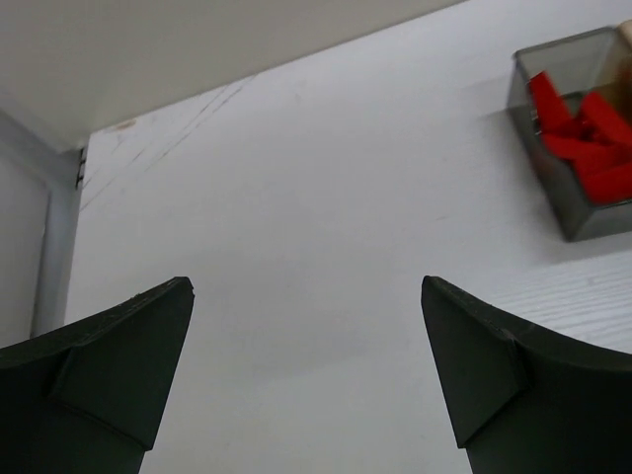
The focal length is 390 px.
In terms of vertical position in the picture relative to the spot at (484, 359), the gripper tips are further up.
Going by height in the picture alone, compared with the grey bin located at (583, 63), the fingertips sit lower.
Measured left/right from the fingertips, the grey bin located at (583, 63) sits 9.4 in to the right.
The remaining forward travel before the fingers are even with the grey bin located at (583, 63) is 9.9 in.
